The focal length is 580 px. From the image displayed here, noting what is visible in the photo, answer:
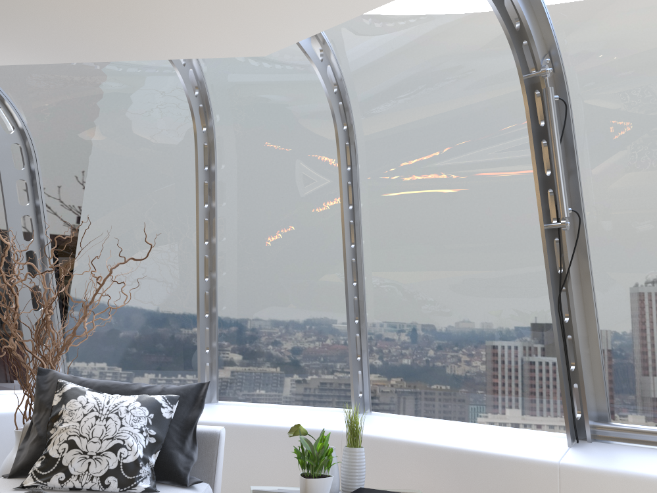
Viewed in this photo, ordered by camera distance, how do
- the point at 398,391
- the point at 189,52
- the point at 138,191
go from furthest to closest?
the point at 138,191
the point at 398,391
the point at 189,52

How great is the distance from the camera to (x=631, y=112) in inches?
130

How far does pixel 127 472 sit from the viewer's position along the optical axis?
9.19 ft

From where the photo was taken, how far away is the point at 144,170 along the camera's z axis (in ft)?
15.8

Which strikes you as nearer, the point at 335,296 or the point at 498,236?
the point at 498,236

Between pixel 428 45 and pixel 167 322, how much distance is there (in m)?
3.02

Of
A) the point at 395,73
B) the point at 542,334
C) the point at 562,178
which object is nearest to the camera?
the point at 562,178

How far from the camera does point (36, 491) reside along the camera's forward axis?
7.90 ft

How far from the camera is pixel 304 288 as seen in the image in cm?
473

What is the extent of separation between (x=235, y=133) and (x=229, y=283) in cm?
122

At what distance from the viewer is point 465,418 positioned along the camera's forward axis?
4.18 m

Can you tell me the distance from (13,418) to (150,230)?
174cm

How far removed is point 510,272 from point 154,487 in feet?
8.18

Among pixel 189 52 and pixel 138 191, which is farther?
pixel 138 191

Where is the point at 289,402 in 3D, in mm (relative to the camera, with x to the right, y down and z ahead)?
(-322, 1292, 4836)

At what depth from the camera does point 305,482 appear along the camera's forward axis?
2745mm

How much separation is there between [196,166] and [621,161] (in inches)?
115

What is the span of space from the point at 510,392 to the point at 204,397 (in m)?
2.03

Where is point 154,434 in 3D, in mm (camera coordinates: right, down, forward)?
(-903, 971, 3021)

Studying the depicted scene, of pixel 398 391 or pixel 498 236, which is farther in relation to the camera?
pixel 398 391

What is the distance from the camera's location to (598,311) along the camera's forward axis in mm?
3527

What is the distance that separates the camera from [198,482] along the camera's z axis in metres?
3.06

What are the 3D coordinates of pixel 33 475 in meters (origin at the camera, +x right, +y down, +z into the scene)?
(-1.40, 1.08, 2.75)
